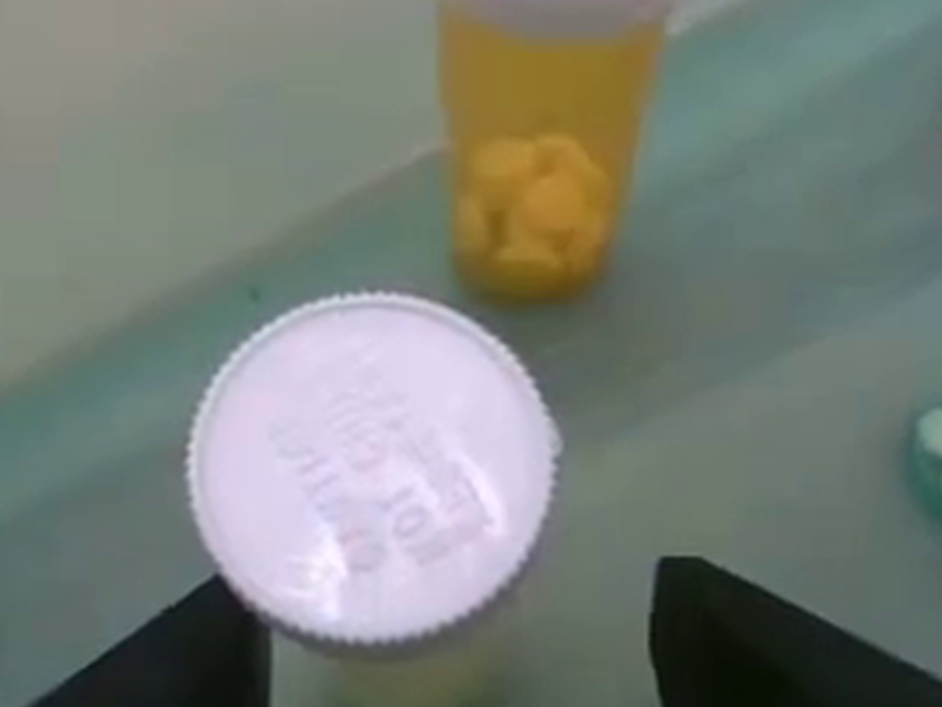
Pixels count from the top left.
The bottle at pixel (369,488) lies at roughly 8.8 centimetres from the camera.
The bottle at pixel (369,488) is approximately 2.9 centimetres in width.
